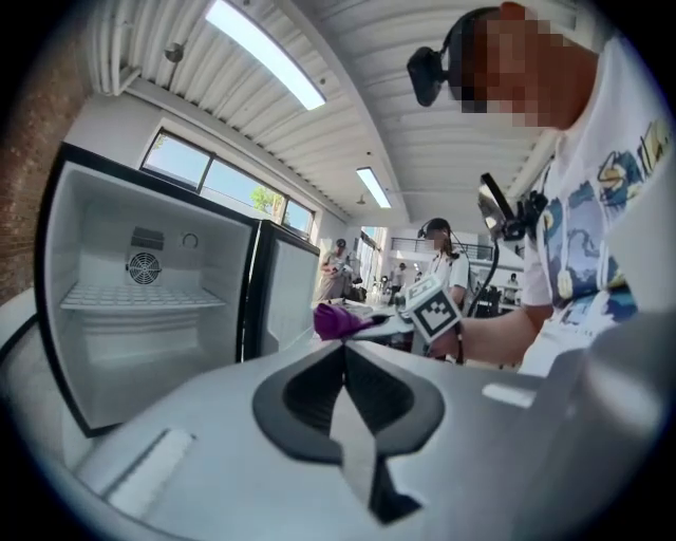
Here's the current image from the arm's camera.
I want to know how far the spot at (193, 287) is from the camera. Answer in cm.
33.3 cm

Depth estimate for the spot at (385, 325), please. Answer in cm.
24.3 cm

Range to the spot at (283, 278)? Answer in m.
0.374 m

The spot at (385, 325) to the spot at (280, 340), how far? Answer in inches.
11.6 in

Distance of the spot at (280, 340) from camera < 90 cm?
Yep

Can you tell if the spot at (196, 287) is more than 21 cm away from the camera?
Yep

